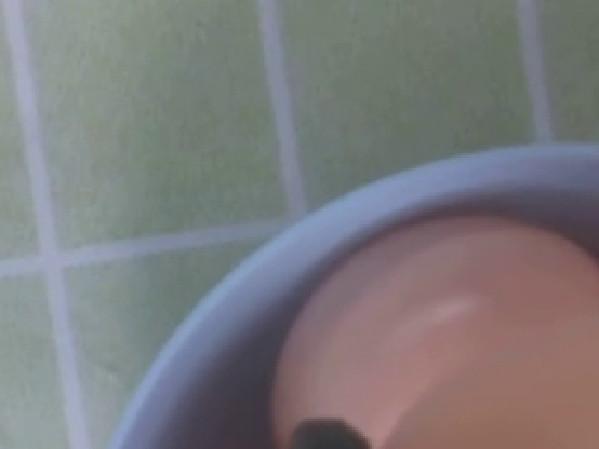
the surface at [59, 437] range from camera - 21.0 centimeters.
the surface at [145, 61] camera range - 21.4 centimeters.
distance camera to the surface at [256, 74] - 21.5 centimeters.
